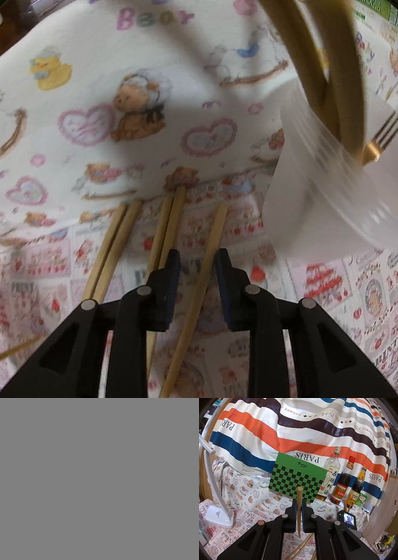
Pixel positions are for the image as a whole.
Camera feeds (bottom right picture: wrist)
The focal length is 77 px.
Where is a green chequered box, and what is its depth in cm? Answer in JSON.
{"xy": [297, 477], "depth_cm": 24.9}
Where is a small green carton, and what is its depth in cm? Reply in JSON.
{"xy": [360, 501], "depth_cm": 34.4}
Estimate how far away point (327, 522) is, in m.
0.069
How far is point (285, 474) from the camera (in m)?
0.246
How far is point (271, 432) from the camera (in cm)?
24.5
